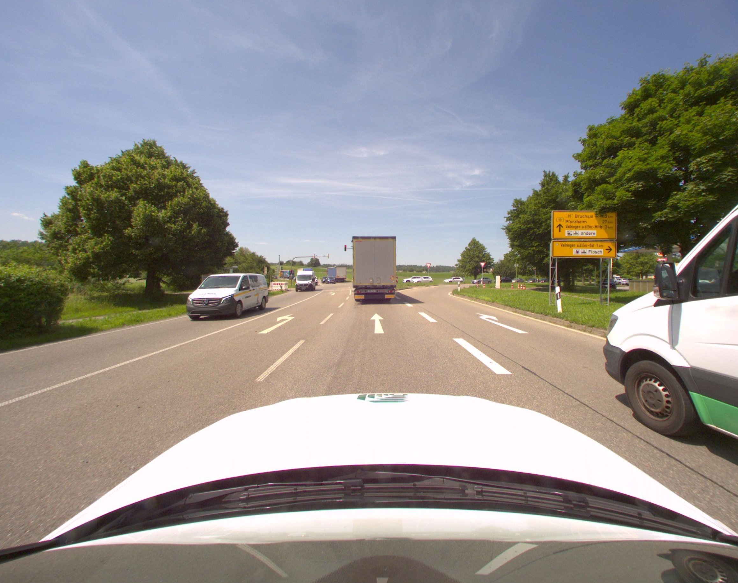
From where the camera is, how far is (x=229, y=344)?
24.3 ft

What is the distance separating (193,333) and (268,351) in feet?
12.8

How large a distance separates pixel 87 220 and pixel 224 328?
1542 centimetres

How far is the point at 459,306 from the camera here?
1627cm

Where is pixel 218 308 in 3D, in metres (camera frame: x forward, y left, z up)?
(12.38, 5.87, -0.64)

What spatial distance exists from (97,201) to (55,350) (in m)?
15.0

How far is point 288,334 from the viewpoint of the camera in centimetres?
867

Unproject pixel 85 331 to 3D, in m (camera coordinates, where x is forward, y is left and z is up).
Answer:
(10.19, 8.94, -1.23)

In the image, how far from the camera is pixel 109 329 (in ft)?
35.3

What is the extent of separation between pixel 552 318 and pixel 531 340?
3847 mm

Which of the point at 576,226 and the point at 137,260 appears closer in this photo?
the point at 576,226

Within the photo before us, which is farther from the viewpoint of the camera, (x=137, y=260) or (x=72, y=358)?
(x=137, y=260)

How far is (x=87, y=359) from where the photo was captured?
6274mm

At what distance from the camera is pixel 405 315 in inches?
498

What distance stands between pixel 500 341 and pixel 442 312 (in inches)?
245

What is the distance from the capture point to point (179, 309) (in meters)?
15.7

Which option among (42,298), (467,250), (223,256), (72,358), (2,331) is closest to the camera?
(72,358)

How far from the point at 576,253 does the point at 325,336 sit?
11670 millimetres

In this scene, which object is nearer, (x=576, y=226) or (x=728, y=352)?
(x=728, y=352)

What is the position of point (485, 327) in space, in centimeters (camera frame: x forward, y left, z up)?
(950, -362, -110)

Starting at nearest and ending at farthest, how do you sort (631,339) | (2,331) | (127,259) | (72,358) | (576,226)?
1. (631,339)
2. (72,358)
3. (2,331)
4. (576,226)
5. (127,259)

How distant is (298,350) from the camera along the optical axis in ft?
22.2

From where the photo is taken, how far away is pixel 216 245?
71.0 feet
